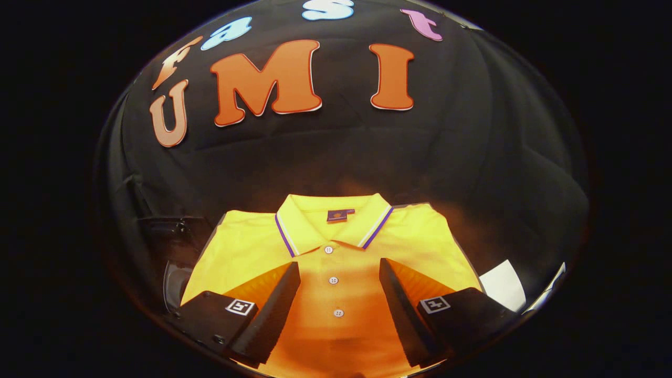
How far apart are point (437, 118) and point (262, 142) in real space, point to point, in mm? 656 millimetres
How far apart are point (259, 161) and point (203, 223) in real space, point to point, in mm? 545 millimetres
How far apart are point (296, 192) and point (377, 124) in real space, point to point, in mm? 423 millimetres
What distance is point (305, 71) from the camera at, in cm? 39.4 centimetres
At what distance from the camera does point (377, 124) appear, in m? 0.538 metres
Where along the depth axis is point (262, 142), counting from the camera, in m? 0.517 metres
